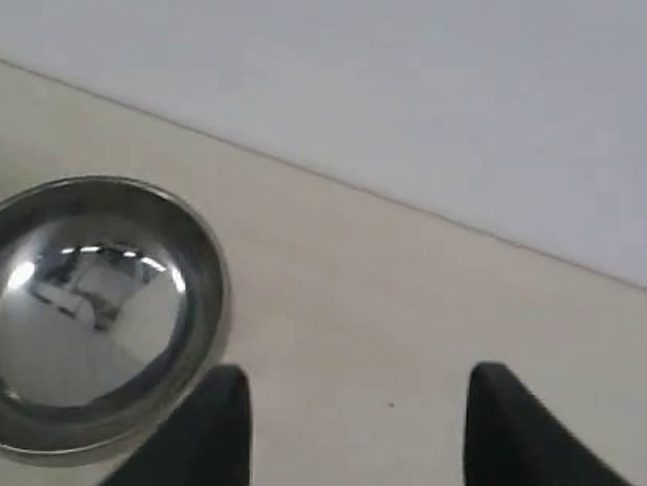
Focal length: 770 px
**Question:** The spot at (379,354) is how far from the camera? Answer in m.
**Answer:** 0.408 m

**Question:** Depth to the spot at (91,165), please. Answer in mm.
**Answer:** 480 mm

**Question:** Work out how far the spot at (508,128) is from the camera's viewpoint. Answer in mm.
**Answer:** 371 mm

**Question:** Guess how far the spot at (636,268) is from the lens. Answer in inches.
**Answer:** 16.6 in

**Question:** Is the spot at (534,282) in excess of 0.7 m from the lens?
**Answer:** No

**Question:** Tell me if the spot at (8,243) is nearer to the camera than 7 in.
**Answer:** No

